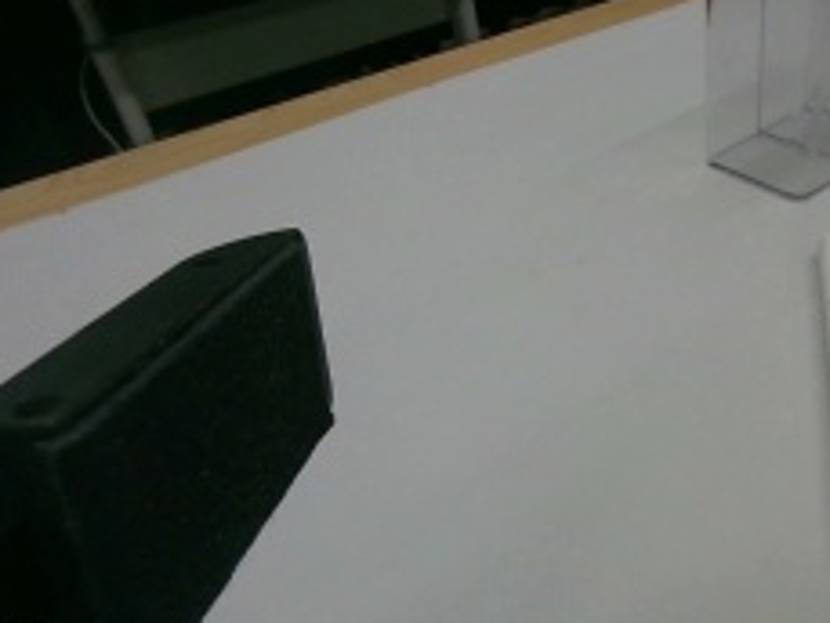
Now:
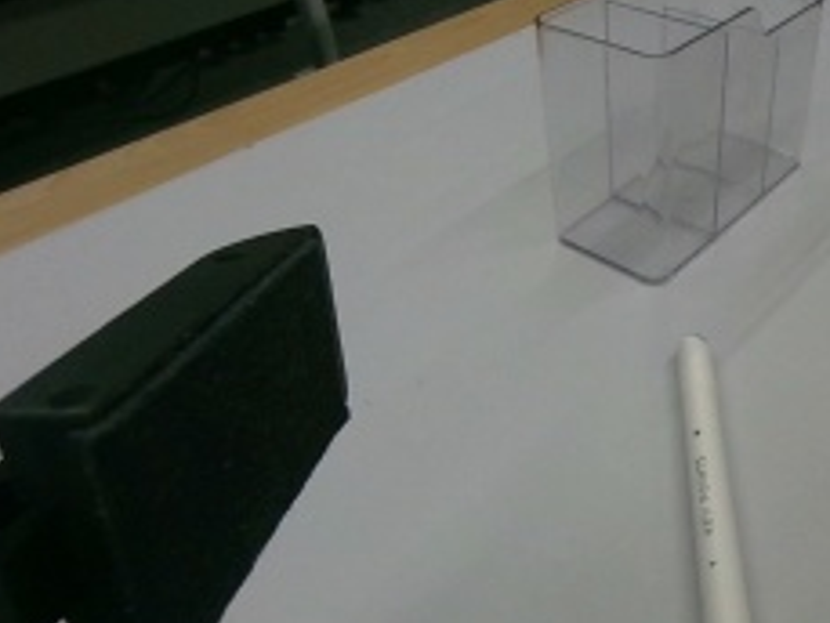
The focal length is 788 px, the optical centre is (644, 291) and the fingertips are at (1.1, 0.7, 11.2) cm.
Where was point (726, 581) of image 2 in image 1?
out of view
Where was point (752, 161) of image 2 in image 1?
out of view
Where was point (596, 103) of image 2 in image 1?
[750, 58]
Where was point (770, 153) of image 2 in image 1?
out of view
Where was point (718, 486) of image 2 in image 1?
out of view
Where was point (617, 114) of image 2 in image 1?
[770, 68]
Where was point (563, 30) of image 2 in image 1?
out of view
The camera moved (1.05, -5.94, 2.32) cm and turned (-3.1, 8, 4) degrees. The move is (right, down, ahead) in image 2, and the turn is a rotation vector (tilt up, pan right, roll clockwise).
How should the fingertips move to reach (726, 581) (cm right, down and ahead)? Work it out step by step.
Same point in image 1: out of view, so can't triangulate
Estimated depth ≈ 21.7 cm
Right of the camera = (x - centre x) × depth / focal length = (726 - 644) × 21.7 / 788 = 2.3 cm
Down from the camera = (y - centre y) × depth / focal length = (581 - 291) × 21.7 / 788 = 8.0 cm
From the fingertips = (right, down, depth) - fingertips = (2.3, 8.0, 21.7) - (1.1, 0.7, 11.2) = (1.2, 7.3, 10.5) cm
Between the fingers? no
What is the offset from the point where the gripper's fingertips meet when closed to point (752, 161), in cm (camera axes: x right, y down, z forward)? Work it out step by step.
Same point in image 1: out of view, so can't triangulate
Estimated depth ≈ 35.1 cm
Right of the camera = (x - centre x) × depth / focal length = (752 - 644) × 35.1 / 788 = 4.8 cm
Down from the camera = (y - centre y) × depth / focal length = (161 - 291) × 35.1 / 788 = -5.8 cm
From the fingertips = (right, down, depth) - fingertips = (4.8, -5.8, 35.1) - (1.1, 0.7, 11.2) = (3.7, -6.5, 23.9) cm
Between the fingers? no
